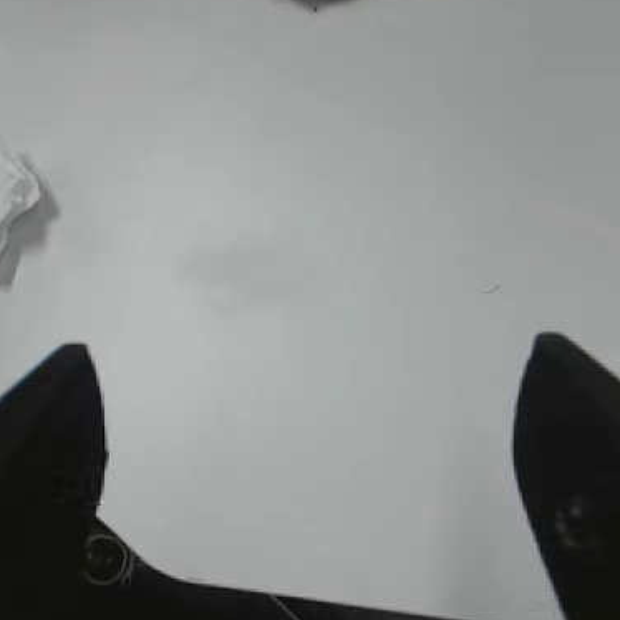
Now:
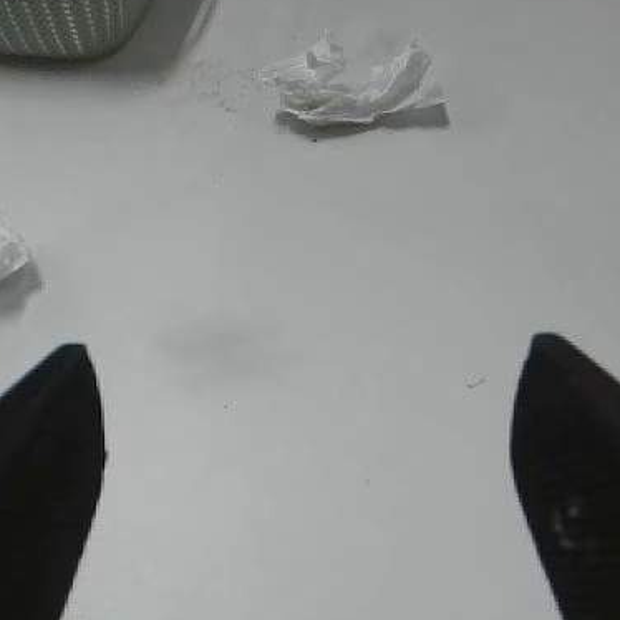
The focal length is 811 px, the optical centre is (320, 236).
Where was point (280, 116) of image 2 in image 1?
out of view
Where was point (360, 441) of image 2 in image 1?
[383, 356]
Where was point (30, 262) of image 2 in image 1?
[43, 192]
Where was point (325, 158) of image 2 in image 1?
[329, 31]
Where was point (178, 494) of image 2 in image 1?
[221, 417]
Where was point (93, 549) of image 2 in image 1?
[154, 470]
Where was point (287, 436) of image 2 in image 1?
[314, 355]
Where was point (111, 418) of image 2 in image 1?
[150, 347]
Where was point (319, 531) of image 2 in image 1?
[350, 443]
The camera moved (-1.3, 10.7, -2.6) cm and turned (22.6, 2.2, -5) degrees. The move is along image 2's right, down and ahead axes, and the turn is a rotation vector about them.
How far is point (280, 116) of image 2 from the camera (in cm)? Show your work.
In image 1: out of view, so can't triangulate
Depth by eye ≈ 47.2 cm
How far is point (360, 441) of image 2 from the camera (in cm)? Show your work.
In image 1: (383, 356)
Lens distortion: small
With the camera's turn undone = (383, 356) rotated by (-22.6, -2.2, 5) degrees = (331, 727)
Parallax in y = 727 − 441 = 286 px
Pixels from centre = 727 − 236 = 491 px
Depth = (focal length × move down − pixels from centre × move ahead) ÷ parallax = (811 × 10.7 − 491 × (-2.6)) ÷ 286 = (8677.7 − (-1276.6)) ÷ 286 = 9954.3 ÷ 286 = 34.8 cm
